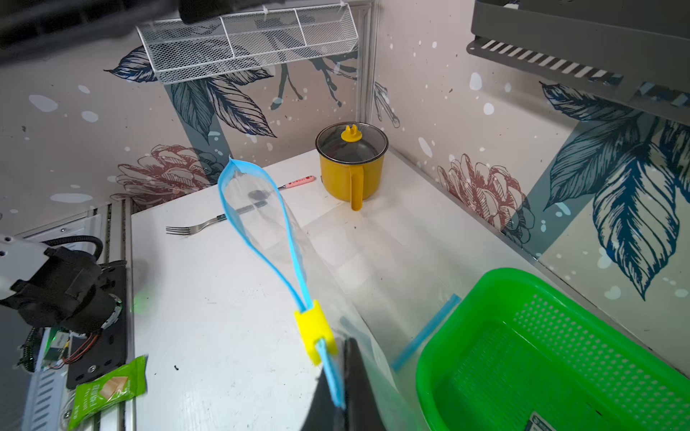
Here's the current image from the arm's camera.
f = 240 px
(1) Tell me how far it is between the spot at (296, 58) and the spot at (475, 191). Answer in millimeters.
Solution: ~532 mm
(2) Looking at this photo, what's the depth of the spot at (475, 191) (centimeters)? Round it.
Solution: ~61 cm
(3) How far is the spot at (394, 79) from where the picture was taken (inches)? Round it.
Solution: ~28 in
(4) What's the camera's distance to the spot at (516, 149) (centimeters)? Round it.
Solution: ~50 cm
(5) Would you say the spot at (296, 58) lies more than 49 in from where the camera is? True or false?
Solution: False
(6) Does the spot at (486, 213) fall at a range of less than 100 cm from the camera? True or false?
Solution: True
